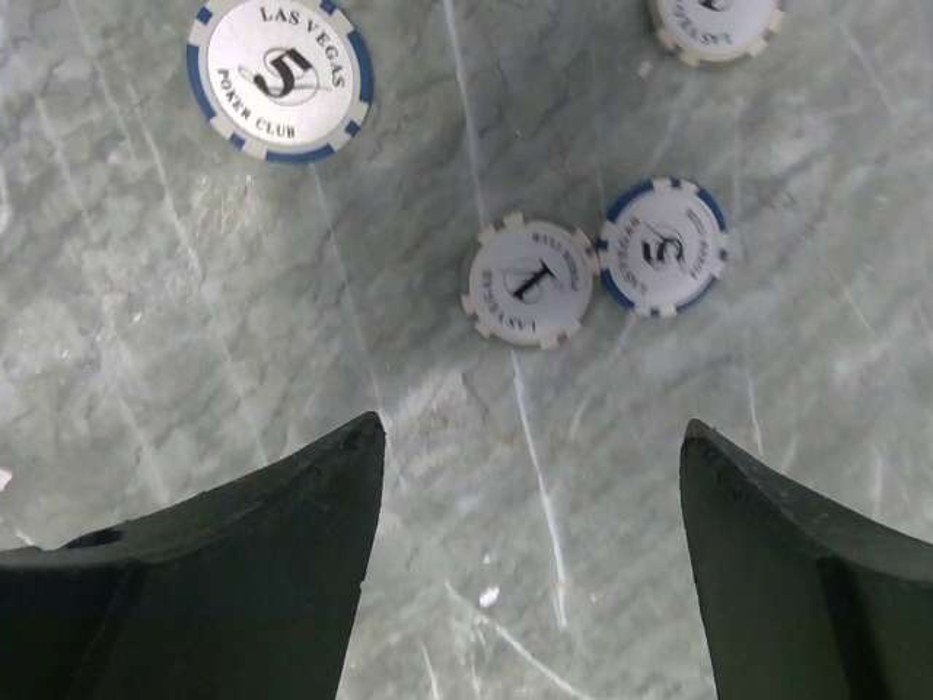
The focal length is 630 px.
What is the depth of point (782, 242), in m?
0.19
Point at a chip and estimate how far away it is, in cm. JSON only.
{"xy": [279, 59], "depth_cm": 14.5}
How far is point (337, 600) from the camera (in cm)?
11.6
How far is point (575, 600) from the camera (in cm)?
22.4
